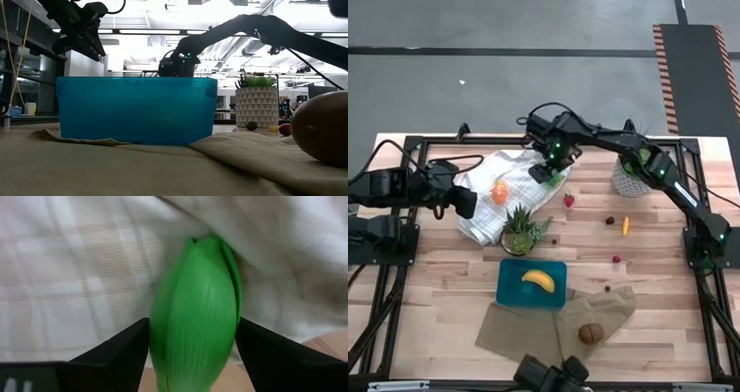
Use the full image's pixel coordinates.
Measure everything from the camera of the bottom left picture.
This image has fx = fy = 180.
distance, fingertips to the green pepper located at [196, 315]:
33 millimeters.
